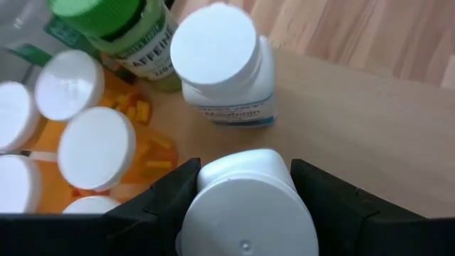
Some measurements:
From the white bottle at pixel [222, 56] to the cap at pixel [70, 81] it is 0.100 metres.
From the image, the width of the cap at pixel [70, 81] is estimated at 0.046 metres.
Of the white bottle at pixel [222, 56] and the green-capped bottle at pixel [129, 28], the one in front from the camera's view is the white bottle.
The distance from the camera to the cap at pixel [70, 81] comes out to 0.136 metres.
